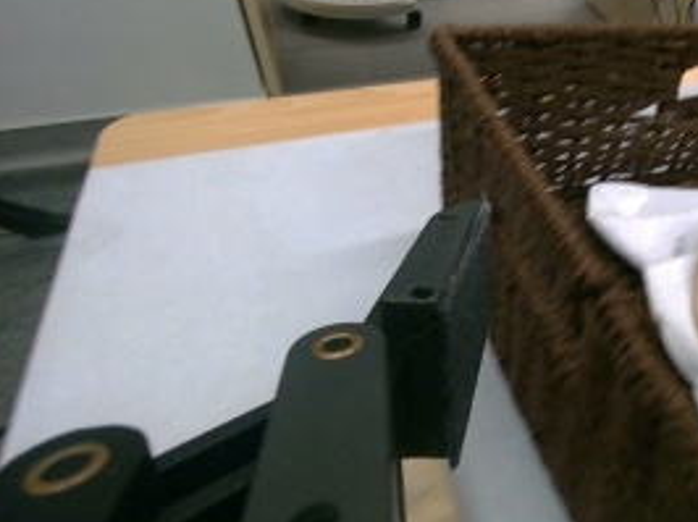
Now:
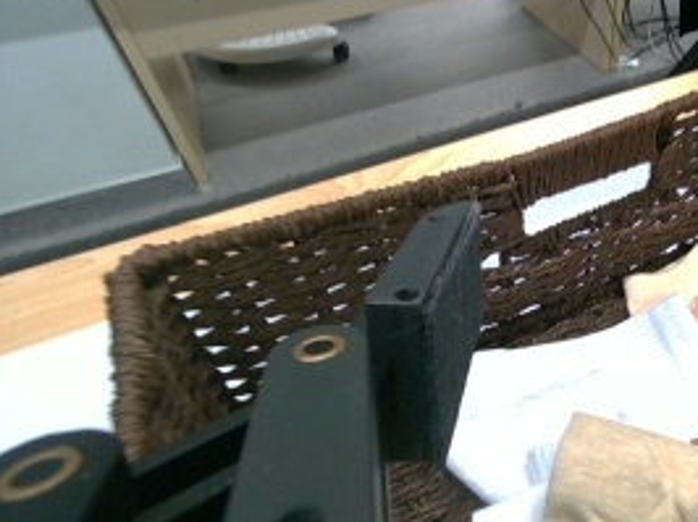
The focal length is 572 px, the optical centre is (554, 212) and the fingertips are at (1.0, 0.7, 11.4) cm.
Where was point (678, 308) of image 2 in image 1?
out of view
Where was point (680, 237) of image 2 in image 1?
out of view
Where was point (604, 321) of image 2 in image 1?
out of view
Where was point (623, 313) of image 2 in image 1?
out of view
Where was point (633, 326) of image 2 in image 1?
out of view
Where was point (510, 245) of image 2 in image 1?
[667, 98]
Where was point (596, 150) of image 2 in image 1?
out of view
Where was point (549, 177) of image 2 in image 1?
out of view
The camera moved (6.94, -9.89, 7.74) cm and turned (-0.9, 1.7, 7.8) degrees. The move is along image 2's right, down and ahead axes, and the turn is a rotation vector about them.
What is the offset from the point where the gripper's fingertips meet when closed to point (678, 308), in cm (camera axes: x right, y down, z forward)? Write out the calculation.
In image 1: out of view, so can't triangulate
Depth ≈ 28.8 cm
Right of the camera = (x − centre x) × depth / focal length = (678 − 554) × 28.8 / 572 = 6.2 cm
Down from the camera = (y − centre y) × depth / focal length = (308 − 212) × 28.8 / 572 = 4.8 cm
Offset = (right, down, depth) − fingertips = (6.2, 4.8, 28.8) − (1.0, 0.7, 11.4) = (5.2, 4.1, 17.4) cm
Would closing now pinch that exact spot? no
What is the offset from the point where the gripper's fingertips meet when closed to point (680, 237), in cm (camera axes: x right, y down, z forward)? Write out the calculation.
In image 1: out of view, so can't triangulate
Depth ≈ 34.0 cm
Right of the camera = (x − centre x) × depth / focal length = (680 − 554) × 34.0 / 572 = 7.5 cm
Down from the camera = (y − centre y) × depth / focal length = (237 − 212) × 34.0 / 572 = 1.5 cm
Offset = (right, down, depth) − fingertips = (7.5, 1.5, 34.0) − (1.0, 0.7, 11.4) = (6.5, 0.8, 22.6) cm
Would closing now pinch that exact spot? no
